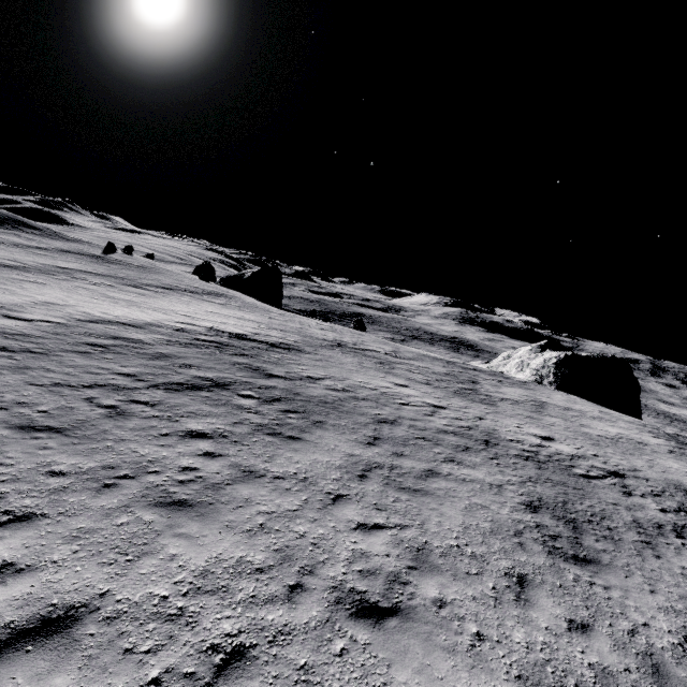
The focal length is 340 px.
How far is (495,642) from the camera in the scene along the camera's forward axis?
5.50 m

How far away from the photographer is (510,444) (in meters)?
15.2

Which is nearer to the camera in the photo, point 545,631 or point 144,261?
point 545,631

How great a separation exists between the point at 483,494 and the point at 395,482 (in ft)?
9.38

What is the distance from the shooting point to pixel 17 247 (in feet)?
116

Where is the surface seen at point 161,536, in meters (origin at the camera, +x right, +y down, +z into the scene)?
(-3.11, 3.29, 5.86)

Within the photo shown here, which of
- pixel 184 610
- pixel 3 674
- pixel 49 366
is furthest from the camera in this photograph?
pixel 49 366

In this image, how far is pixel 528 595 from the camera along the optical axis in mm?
6699

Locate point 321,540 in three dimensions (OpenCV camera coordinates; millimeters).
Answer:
(-430, 3848, 6711)

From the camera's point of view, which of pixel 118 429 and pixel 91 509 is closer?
pixel 91 509

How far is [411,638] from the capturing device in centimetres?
520

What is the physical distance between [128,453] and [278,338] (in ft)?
56.4

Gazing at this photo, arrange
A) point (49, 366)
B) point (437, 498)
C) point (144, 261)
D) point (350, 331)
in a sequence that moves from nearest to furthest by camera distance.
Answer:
point (437, 498) → point (49, 366) → point (350, 331) → point (144, 261)

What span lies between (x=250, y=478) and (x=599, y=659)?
714 cm

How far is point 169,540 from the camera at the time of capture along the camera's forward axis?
5816 mm

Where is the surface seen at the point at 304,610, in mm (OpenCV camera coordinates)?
(-593, 4038, 5199)

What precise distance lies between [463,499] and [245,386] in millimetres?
8767

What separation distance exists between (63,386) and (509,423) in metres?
19.2

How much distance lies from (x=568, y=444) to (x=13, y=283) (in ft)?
105

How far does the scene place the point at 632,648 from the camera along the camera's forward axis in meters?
6.07

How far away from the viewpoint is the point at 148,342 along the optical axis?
16.0 m

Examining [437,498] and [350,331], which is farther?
[350,331]

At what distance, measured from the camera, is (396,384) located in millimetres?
20469
